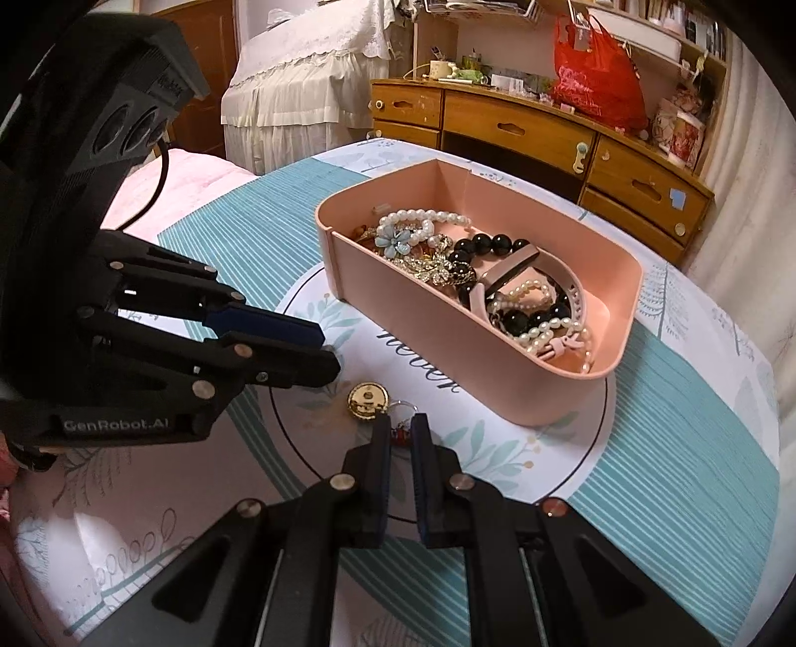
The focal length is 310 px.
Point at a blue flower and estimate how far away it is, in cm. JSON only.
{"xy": [396, 243], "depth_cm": 17.3}
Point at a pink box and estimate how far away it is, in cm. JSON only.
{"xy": [529, 391], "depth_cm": 11.0}
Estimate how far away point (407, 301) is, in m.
0.133
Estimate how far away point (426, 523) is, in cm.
6.8
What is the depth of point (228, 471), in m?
0.115
